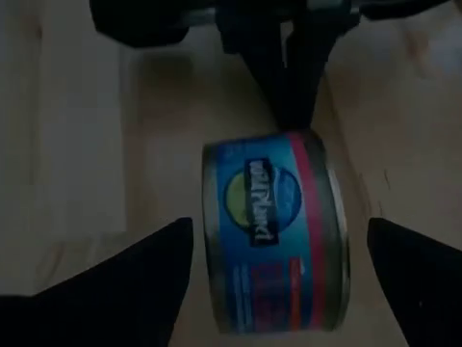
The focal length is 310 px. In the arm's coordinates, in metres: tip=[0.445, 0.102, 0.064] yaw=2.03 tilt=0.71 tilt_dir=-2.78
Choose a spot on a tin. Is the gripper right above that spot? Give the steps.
Tin: at (270, 226)
Going straight down, the gripper lands at: (282, 228)
Error right in the picture ~ -0.005 m
Error up in the picture ~ -0.002 m
Picture right, in the arm's axes = (cos(yaw), sin(yaw)) = (cos(2.03), sin(2.03)) = (-0.443, 0.896)
Picture up, in the arm's axes = (-sin(yaw), cos(yaw)) = (-0.896, -0.443)
Move = error right * picture right + error up * picture up = -0.005 * (-0.443, 0.896) + (-0.002) * (-0.896, -0.443) = (0.004, -0.004) m
Target = tip + move = (0.445, 0.102) + (0.004, -0.004) = (0.449, 0.098) m
Distance to move = sqrt(0.004**2 + (-0.004)**2) = 0.006 m
Lined up (within 0.02 m)? 0.006 < 0.02, so yes
